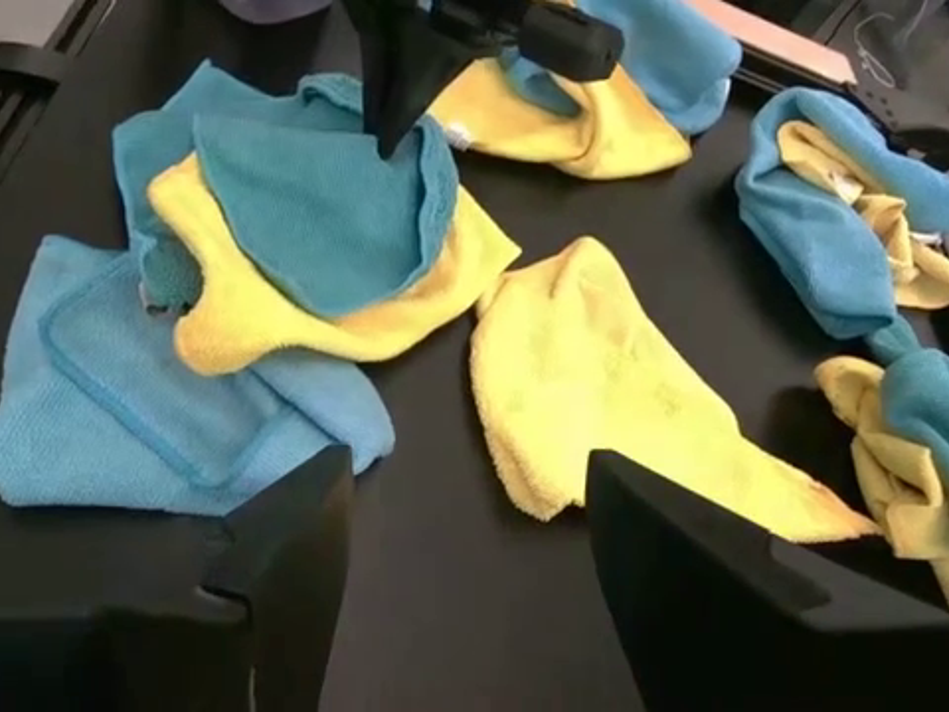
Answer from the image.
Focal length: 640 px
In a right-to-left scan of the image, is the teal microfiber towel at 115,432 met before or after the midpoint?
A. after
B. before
A.

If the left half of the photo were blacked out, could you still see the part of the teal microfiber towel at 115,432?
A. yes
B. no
B.

